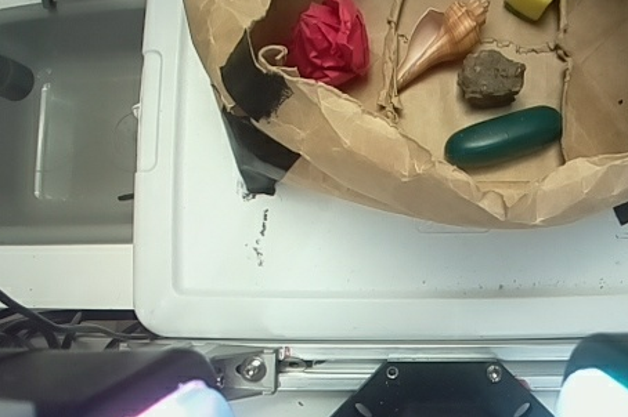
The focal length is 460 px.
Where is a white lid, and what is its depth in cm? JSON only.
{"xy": [453, 279], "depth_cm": 28.3}
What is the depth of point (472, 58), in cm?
26.7
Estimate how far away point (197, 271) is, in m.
0.29
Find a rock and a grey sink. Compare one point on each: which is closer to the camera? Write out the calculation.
Rock: pixel (488, 78), depth: about 26.1 cm
Grey sink: pixel (46, 142), depth: about 38.7 cm
Compare the depths: 26.1 < 38.7
Answer: rock
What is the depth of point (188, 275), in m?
0.29
